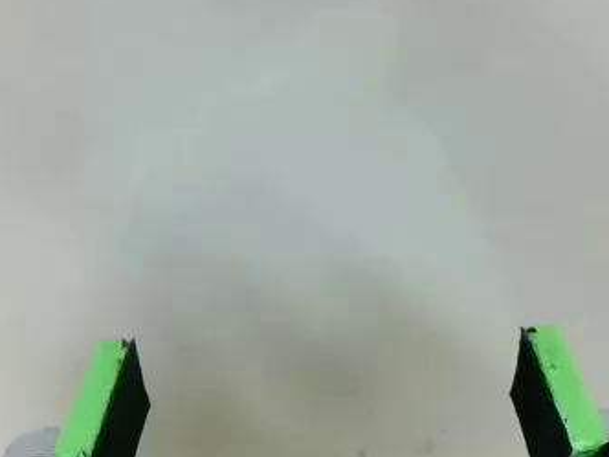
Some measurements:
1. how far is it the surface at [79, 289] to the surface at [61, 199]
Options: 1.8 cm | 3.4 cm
3.4 cm
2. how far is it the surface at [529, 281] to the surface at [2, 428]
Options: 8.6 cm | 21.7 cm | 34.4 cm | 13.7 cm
21.7 cm
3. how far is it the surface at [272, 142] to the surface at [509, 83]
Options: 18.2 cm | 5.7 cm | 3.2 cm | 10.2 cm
10.2 cm
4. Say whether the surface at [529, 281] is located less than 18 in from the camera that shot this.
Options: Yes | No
Yes
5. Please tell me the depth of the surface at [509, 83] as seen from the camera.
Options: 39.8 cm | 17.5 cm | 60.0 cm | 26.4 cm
26.4 cm
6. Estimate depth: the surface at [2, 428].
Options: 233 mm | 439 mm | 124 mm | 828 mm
233 mm
